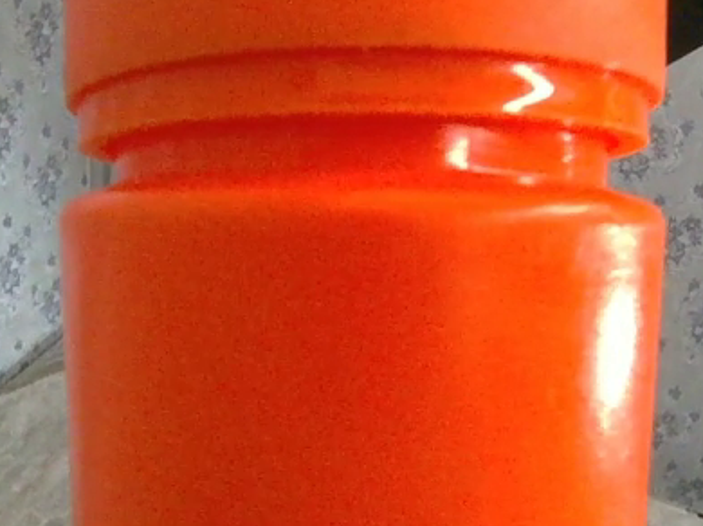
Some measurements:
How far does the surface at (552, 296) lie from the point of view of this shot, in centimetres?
Roughly 4.9 centimetres.
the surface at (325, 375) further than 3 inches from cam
No.
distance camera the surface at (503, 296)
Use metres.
I'd say 0.047 metres.
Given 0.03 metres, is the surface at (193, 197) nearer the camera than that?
No.
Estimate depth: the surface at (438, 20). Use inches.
It's about 1.9 inches away.
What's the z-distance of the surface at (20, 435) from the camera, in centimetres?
Somewhere near 58.2 centimetres.
